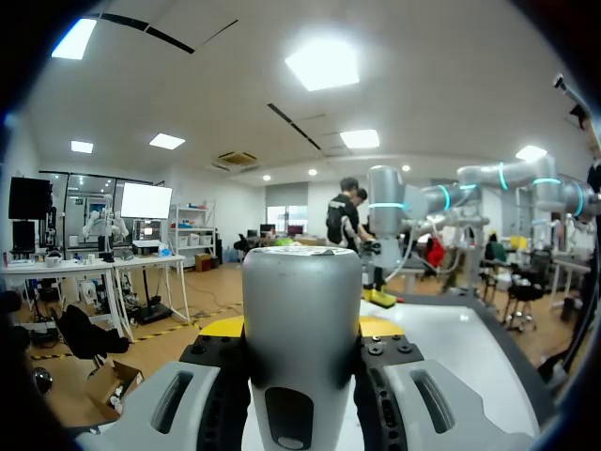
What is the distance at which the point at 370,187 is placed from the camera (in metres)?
0.547

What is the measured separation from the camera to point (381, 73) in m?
1.478

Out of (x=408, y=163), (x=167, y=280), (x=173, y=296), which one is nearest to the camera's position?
(x=167, y=280)

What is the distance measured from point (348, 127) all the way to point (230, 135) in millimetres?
1986

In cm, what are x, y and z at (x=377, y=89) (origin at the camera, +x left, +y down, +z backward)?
(-84.8, -166.0, -177.0)

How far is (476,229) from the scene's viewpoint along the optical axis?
1.532m

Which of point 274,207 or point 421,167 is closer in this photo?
point 421,167

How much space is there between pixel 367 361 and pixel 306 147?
3.922m

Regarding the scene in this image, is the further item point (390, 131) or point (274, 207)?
point (274, 207)

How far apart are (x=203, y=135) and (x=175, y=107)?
3.198ft

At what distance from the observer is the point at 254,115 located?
242.7 cm

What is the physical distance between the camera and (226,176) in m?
5.175

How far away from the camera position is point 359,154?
3.801 metres

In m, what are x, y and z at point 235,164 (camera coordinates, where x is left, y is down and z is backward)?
(1.705, -1.639, -4.456)

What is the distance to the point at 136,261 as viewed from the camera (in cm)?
126.8

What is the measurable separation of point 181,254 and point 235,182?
253.8 cm

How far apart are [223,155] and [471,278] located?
15.766ft

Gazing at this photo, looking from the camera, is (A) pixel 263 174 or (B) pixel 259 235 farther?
(B) pixel 259 235

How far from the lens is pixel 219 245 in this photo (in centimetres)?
490.7

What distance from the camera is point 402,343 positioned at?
6.7 centimetres

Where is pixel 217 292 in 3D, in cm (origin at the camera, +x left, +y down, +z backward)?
(138.5, 95.7, -282.7)

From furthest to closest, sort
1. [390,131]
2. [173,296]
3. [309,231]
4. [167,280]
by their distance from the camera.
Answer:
[309,231], [390,131], [173,296], [167,280]

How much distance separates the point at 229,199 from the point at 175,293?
3.353 m
